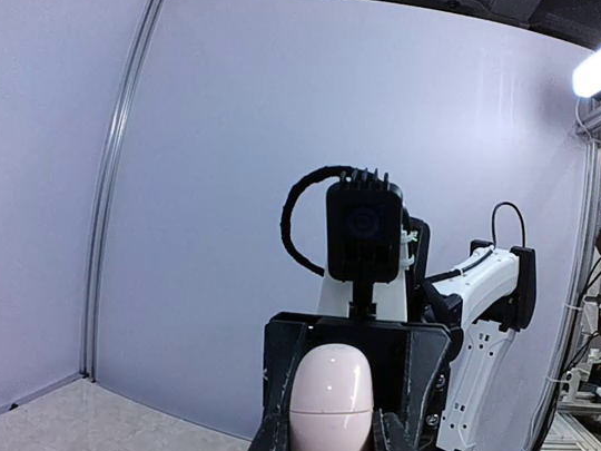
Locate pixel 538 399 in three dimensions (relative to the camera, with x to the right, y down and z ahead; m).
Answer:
(0.486, 0.358, 0.651)

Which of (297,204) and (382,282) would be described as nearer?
(382,282)

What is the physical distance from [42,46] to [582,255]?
1091 mm

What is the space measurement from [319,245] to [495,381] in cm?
44.6

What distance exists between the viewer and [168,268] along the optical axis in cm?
79.8

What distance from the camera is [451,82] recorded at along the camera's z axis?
0.71 m

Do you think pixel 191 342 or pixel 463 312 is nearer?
pixel 463 312

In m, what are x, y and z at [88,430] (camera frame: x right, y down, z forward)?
(-0.388, 0.363, 0.572)

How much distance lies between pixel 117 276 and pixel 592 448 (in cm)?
123.5

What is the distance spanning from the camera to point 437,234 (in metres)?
0.70

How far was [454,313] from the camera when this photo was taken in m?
0.31

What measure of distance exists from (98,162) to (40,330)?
0.39m

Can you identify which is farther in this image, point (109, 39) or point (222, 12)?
point (222, 12)

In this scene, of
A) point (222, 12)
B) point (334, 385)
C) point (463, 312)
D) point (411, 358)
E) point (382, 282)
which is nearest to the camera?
point (334, 385)

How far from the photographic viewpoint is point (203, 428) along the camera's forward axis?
0.69 m

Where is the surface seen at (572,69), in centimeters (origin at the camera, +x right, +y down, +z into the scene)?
(57.7, -34.1, 65.6)

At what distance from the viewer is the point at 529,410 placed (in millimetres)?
653

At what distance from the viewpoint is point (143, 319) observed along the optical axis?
806 mm

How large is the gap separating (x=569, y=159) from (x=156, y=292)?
2.969 ft

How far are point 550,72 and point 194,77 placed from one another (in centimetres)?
76.6

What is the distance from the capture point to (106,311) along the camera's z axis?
82.7 centimetres

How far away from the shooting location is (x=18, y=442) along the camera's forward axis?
46.0cm

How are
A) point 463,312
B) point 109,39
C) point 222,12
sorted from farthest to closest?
1. point 222,12
2. point 109,39
3. point 463,312
